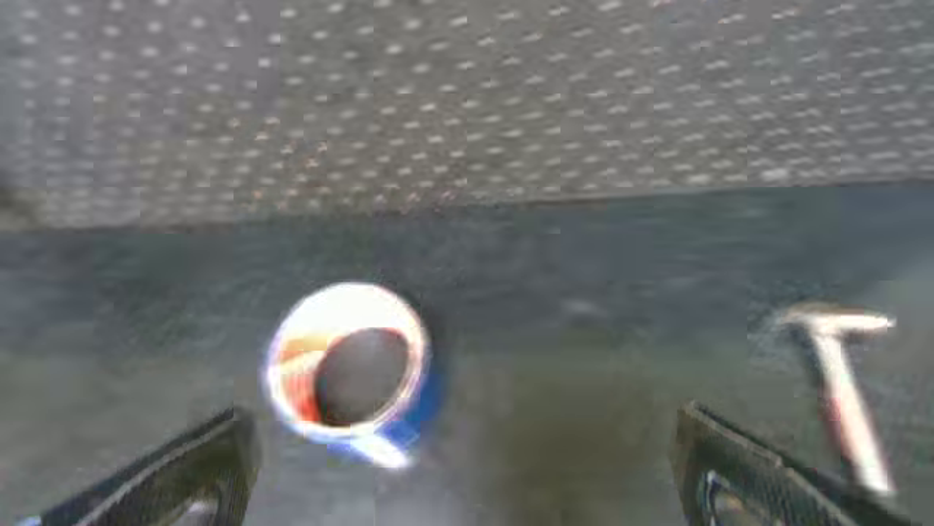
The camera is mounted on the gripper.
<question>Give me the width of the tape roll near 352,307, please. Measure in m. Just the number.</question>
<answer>0.100</answer>
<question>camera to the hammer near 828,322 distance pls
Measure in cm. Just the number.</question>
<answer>27.3</answer>
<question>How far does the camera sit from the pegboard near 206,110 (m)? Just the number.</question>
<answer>0.304</answer>
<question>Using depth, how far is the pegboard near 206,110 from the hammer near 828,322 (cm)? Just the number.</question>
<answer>39.8</answer>
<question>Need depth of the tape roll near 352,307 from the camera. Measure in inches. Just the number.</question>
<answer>11.6</answer>
